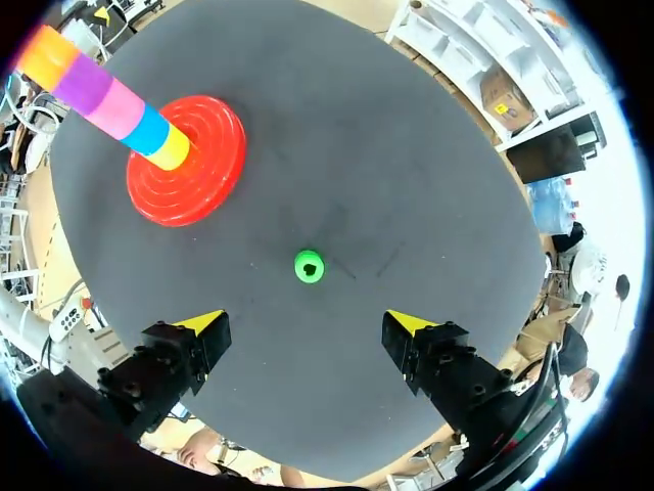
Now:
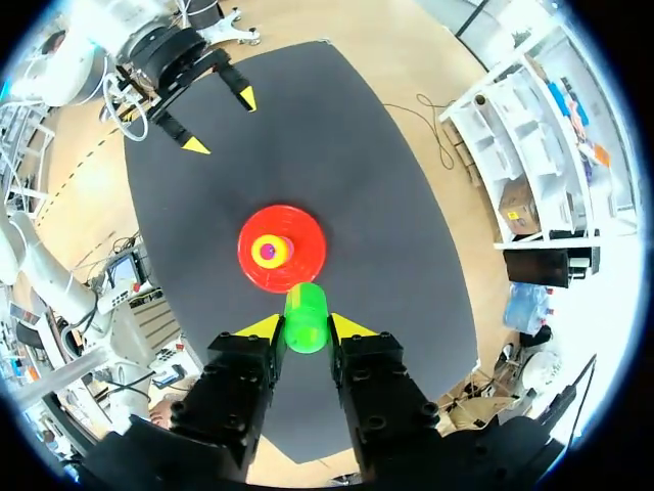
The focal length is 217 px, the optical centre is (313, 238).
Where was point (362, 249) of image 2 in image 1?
[302, 111]
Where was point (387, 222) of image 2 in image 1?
[330, 73]
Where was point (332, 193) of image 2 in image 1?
[237, 70]
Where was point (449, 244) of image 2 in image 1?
[441, 91]
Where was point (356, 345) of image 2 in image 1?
on the gripper
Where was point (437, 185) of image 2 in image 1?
hidden
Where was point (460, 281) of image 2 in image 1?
[483, 140]
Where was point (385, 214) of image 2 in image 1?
[323, 66]
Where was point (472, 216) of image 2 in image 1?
hidden
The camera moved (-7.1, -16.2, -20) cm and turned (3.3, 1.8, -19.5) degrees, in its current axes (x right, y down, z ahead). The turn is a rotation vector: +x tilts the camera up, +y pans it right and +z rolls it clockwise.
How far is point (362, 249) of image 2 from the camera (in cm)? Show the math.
Same point in image 1: (302, 111)
Lens distortion: too large to triangulate
Depth by eye ≈ 44.3 cm
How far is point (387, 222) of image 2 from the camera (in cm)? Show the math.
Same point in image 1: (330, 73)
Lens distortion: too large to triangulate
Depth by eye ≈ 45.0 cm
